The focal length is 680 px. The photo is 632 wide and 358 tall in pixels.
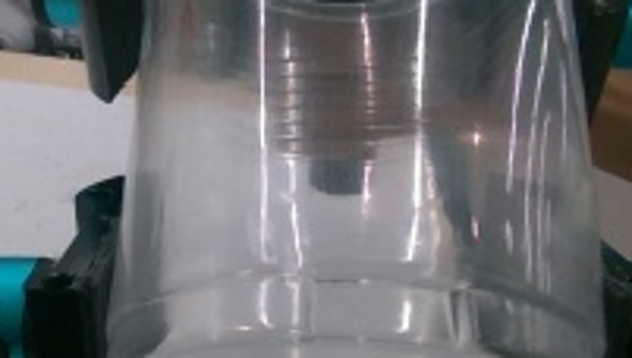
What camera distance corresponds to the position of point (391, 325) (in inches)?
2.76

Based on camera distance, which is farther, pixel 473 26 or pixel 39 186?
pixel 39 186

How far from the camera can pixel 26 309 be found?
82mm

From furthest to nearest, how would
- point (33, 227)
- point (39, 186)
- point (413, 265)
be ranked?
point (39, 186), point (33, 227), point (413, 265)

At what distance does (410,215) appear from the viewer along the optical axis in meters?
0.07

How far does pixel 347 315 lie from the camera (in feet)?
0.23

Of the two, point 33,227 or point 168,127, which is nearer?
point 168,127

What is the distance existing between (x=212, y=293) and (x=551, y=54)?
5.0cm

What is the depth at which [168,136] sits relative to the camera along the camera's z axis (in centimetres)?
8.3

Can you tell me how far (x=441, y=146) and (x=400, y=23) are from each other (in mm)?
15

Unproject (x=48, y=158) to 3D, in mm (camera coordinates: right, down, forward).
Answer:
(-168, -13, 419)

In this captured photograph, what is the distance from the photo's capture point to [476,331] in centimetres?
7.1

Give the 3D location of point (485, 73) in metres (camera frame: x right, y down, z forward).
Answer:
(0.019, -0.012, 0.081)

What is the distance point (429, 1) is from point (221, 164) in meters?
0.03

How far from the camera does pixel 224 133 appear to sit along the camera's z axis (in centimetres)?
8.0

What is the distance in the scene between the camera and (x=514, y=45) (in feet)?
0.27

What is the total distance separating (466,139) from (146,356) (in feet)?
0.14

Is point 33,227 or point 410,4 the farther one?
point 33,227

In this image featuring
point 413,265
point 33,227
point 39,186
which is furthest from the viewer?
point 39,186

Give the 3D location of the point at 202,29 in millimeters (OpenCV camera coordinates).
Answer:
(-14, -18, 85)

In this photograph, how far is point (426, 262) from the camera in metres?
0.07

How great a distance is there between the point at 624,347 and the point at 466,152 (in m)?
0.03
